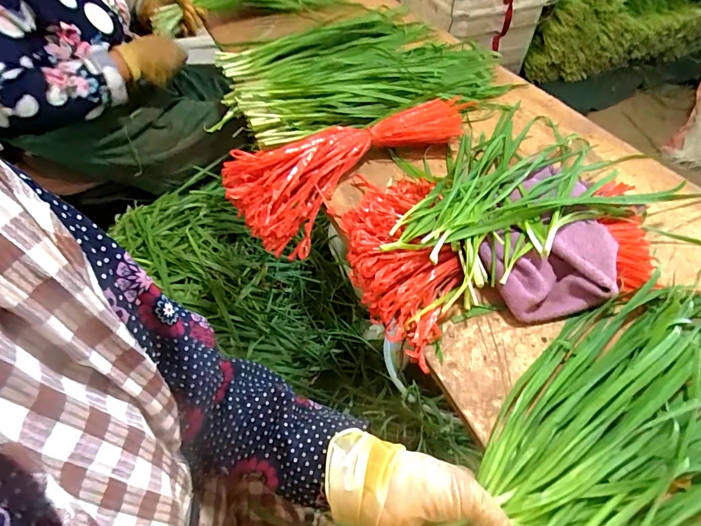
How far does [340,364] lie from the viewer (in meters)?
0.900

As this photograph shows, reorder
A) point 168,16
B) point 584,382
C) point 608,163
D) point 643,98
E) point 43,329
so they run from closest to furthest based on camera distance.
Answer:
point 43,329 < point 584,382 < point 608,163 < point 168,16 < point 643,98

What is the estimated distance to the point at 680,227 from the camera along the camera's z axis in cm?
50.2

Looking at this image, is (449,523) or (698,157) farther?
(698,157)

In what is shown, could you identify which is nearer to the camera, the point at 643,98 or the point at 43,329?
the point at 43,329

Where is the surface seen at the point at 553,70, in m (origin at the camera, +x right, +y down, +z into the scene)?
(0.979, -0.926, 1.934)

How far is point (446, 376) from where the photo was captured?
39.0 cm

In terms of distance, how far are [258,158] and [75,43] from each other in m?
0.511

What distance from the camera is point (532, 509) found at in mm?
296

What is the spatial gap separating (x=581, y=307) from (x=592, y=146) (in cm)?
29.3

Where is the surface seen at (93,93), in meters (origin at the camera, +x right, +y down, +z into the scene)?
(-0.474, -0.313, 0.742)

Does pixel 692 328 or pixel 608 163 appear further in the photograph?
pixel 608 163

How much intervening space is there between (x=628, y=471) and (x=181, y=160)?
0.966 m

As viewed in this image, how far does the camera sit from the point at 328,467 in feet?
0.982

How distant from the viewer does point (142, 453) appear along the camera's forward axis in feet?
0.732

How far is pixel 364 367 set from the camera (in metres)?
0.928

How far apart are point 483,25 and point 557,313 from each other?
5.361ft

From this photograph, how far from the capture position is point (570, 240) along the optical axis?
0.439 m

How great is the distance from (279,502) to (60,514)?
1.101 ft

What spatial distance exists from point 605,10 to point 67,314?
2498 mm

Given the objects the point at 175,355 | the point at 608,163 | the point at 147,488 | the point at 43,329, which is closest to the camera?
the point at 43,329

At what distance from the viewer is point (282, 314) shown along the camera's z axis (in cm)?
81.6

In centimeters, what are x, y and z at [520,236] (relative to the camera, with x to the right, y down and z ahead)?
(18.6, -2.9, 44.1)
